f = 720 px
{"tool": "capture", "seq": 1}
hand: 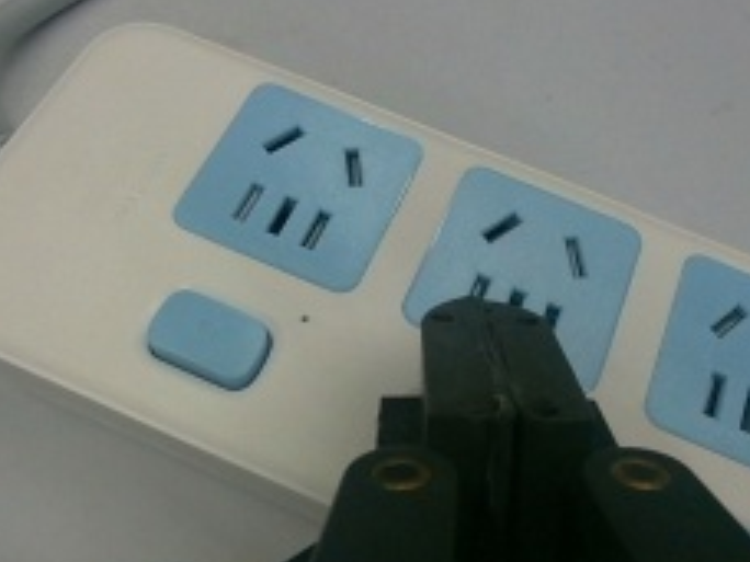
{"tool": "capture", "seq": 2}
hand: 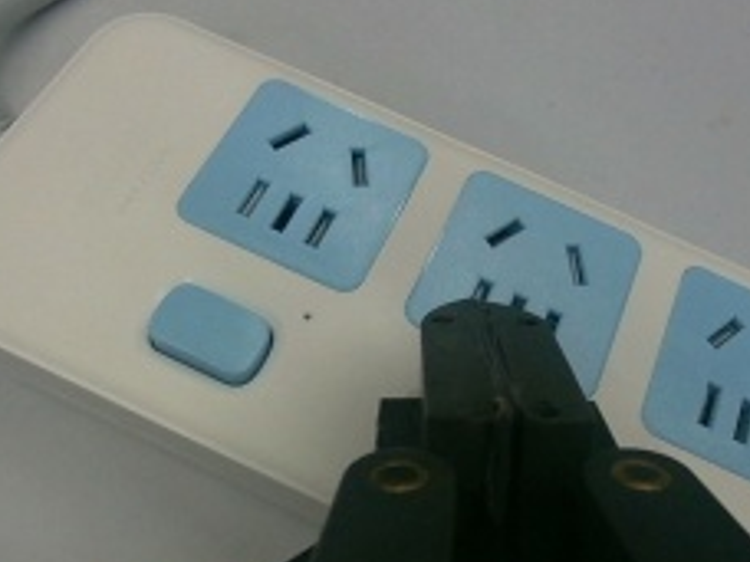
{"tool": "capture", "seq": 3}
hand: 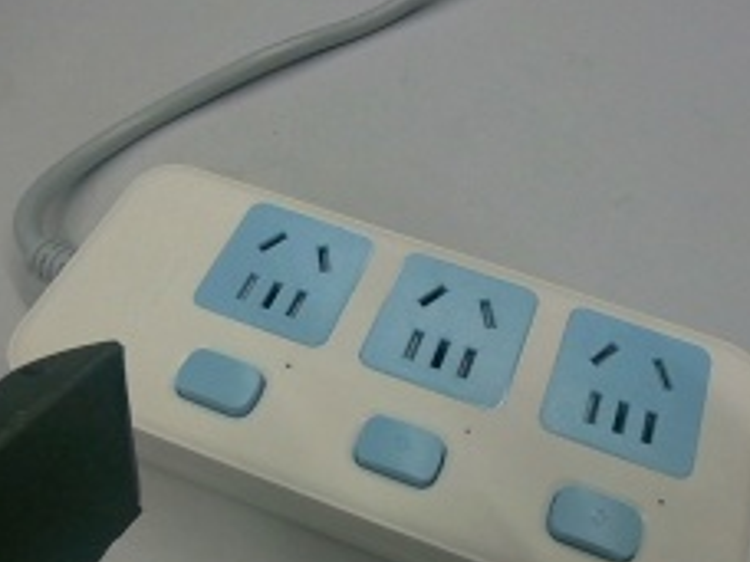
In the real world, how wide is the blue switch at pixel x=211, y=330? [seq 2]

0.011 m

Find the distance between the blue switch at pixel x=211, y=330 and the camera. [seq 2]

0.110 m

